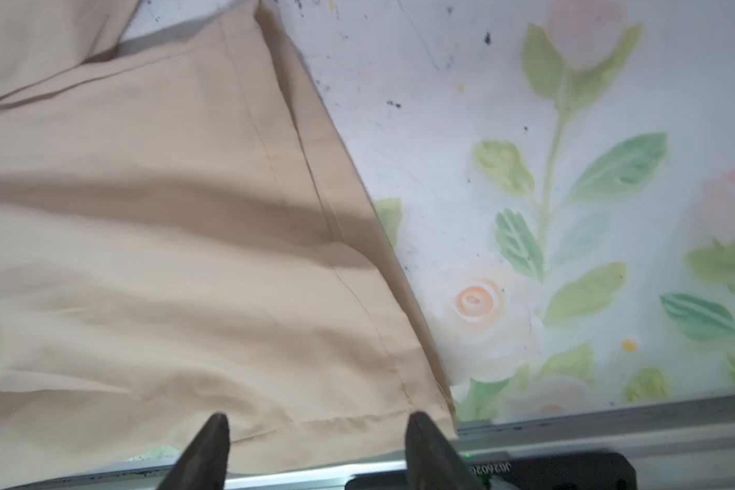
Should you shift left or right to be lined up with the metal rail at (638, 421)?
right

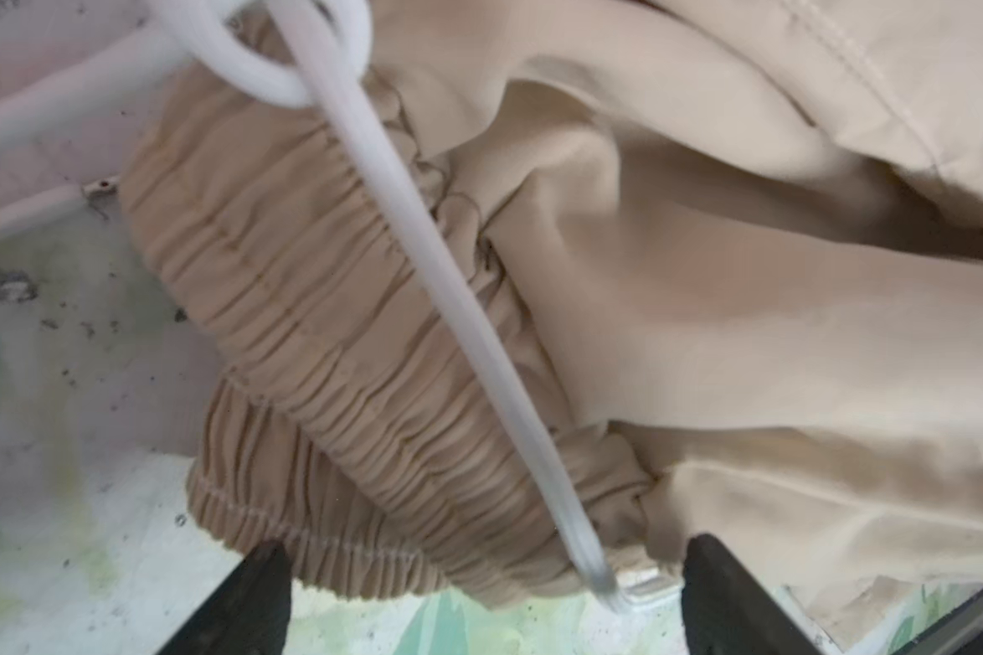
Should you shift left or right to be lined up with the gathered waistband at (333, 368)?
left

